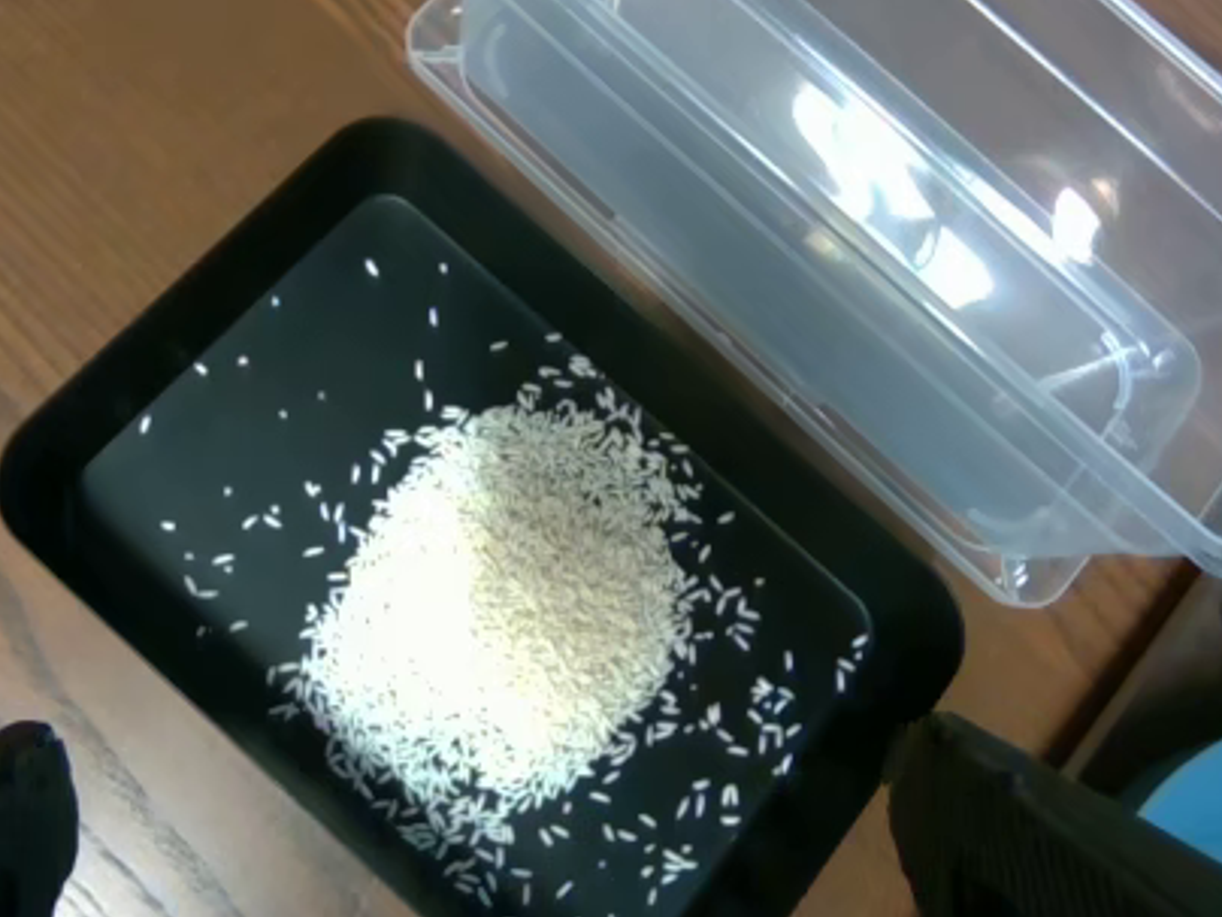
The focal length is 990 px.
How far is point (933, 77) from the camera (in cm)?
37.8
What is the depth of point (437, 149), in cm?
35.5
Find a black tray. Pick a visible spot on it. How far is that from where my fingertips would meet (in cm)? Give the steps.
Where the fingertips would meet: at (468, 770), depth ~ 9.5 cm
Black tray: at (282, 301), depth ~ 35.5 cm
Ahead = object depth - fingertip depth = 35.5 - 9.5 = 26.0 cm
Right of the fingertips ~ -7.0 cm
Down from the fingertips ~ -7.8 cm
Total distance = sqrt(ahead**2 + right**2 + down**2) = sqrt(26.0**2 + (-7.0)**2 + (-7.8)**2) = 28.0 cm
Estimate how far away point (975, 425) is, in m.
0.301
